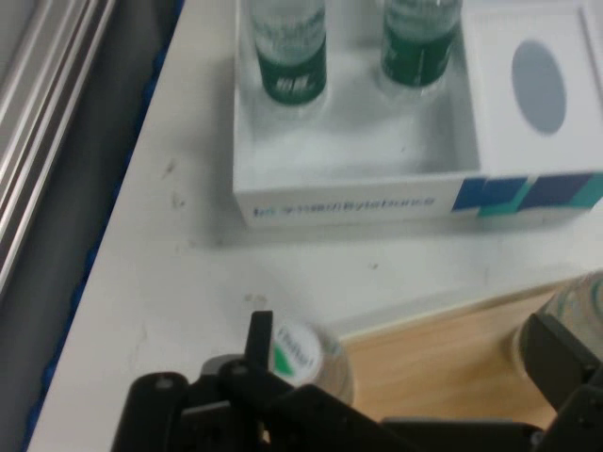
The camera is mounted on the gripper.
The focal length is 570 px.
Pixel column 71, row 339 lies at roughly 50.1 cm from the camera.
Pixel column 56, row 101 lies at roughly 58.6 cm from the camera.
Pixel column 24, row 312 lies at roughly 66.6 cm from the camera.
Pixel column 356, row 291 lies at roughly 49.1 cm from the camera.
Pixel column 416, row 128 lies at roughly 54.2 cm from the camera.
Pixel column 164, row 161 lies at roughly 55.8 cm from the camera.
